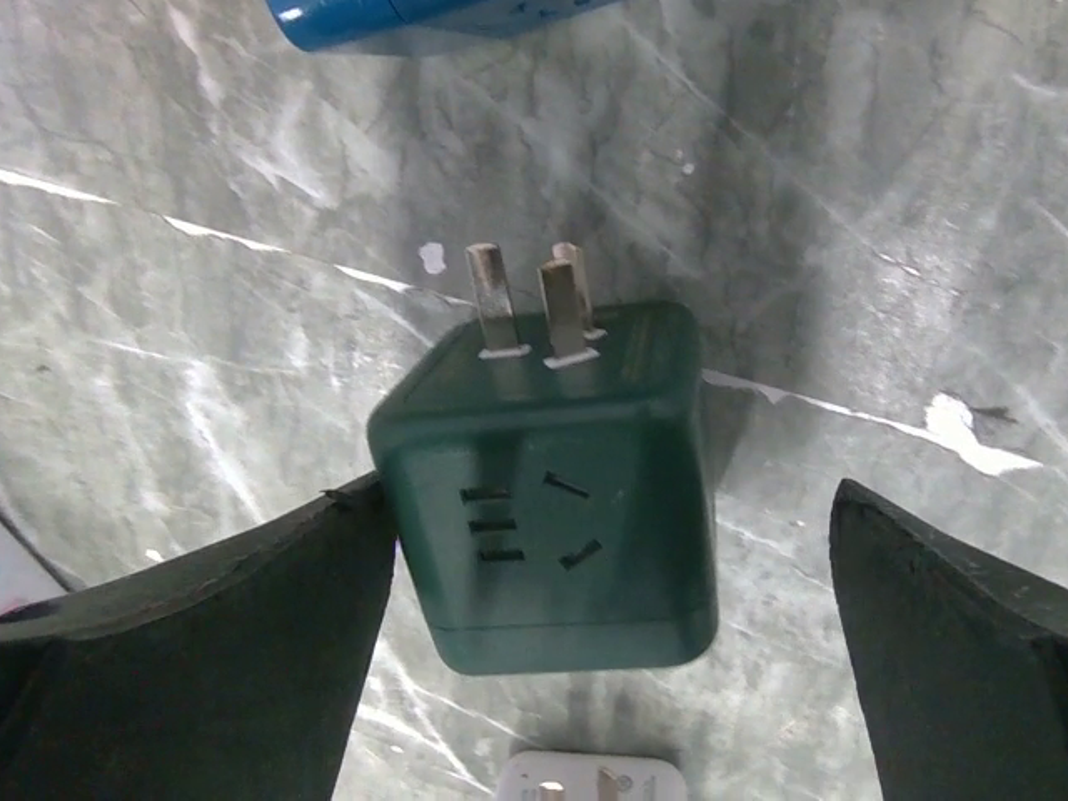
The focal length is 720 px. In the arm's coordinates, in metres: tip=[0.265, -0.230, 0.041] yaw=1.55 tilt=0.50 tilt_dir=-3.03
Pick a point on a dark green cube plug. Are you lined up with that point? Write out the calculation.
Dark green cube plug: pixel (539, 438)
Going straight down, the gripper lands at: (614, 489)
Offset right in the image ≈ -0.009 m
Offset up in the image ≈ 0.024 m
Image right, in the arm's axes = (cos(yaw), sin(yaw)) = (cos(1.55), sin(1.55)) = (0.021, 1.000)
Image up, in the arm's axes = (-sin(yaw), cos(yaw)) = (-1.000, 0.021)
Move = offset right × image right + offset up × image up = -0.009 × (0.021, 1.000) + 0.024 × (-1.000, 0.021) = (-0.024, -0.008) m
Goal = tip + move = (0.265, -0.230) + (-0.024, -0.008) = (0.241, -0.238) m
Distance to move = √((-0.024)² + (-0.008)²) = 0.025 m
Lined up (within 0.02 m)? 0.025 ≥ 0.02, so no
